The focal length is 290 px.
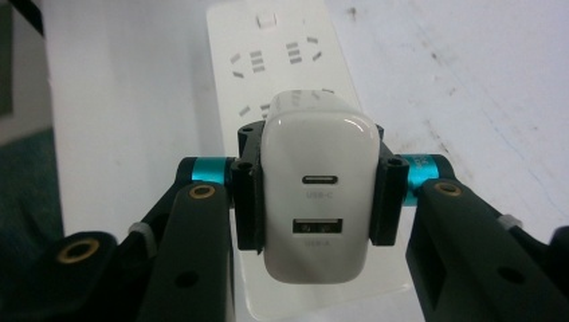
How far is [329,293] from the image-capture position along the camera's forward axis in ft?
0.470

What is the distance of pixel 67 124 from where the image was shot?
0.760 feet

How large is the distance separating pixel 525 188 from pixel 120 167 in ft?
0.892

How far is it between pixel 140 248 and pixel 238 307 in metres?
0.124

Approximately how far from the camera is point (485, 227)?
62 millimetres

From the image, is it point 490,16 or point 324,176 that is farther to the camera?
point 490,16

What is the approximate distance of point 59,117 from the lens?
0.770 feet

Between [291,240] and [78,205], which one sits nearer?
[291,240]

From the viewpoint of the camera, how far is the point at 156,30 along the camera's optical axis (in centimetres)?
25.5

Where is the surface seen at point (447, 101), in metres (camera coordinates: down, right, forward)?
(-0.042, 0.115, 0.204)

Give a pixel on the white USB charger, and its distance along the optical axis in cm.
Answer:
(316, 195), 8.3 cm

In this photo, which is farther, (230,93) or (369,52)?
(369,52)

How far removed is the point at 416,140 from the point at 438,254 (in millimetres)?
147

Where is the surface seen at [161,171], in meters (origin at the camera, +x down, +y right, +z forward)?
(0.008, -0.088, 0.209)

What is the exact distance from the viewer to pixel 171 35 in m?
0.251

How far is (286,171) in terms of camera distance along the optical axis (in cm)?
8.1

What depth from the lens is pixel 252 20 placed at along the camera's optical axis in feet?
0.682
